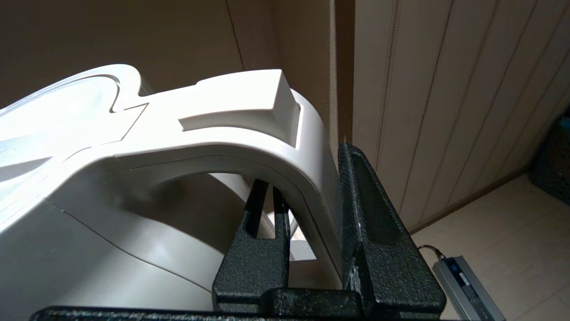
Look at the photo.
Query: Which is closest to the camera between pixel x=549, y=16 and pixel x=349, y=67?
Result: Pixel x=349, y=67
Query: Along the viewing direction, how far away is the grey adapter? It may not be in the frame, in which case answer "absent".
Result: 93.2 cm
